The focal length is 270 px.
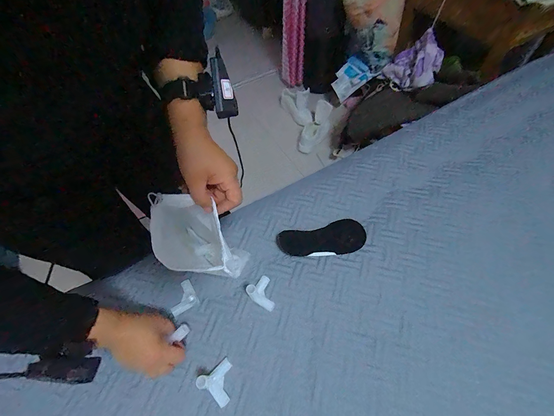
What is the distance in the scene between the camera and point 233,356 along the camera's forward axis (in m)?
0.498

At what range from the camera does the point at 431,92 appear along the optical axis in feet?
3.713

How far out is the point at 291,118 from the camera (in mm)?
1604

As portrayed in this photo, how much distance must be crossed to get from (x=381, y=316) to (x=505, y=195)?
1.544ft

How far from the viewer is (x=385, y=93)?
1301mm

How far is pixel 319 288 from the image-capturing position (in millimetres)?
558

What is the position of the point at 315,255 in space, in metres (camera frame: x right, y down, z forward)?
(0.084, 0.105, 0.598)

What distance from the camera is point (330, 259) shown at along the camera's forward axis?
59.2 centimetres

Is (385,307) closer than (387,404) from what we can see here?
No

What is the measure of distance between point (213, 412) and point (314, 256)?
1.094 ft

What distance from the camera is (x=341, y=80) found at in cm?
154.0

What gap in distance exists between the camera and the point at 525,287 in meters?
0.553

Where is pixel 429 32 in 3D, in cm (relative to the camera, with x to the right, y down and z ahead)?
(64.0, -73.7, 113.7)

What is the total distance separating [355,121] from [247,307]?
129.8 cm

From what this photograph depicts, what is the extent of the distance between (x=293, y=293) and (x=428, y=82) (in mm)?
1021

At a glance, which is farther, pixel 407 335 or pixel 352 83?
pixel 352 83

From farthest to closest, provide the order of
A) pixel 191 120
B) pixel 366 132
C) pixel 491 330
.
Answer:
pixel 366 132 > pixel 491 330 > pixel 191 120

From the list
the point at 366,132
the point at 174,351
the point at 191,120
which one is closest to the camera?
the point at 191,120

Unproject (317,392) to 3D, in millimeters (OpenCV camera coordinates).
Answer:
(69, 318, 467)

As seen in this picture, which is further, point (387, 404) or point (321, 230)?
point (321, 230)

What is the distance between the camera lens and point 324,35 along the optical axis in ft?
4.944

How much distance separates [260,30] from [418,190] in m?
1.462

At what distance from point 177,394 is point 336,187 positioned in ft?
1.783
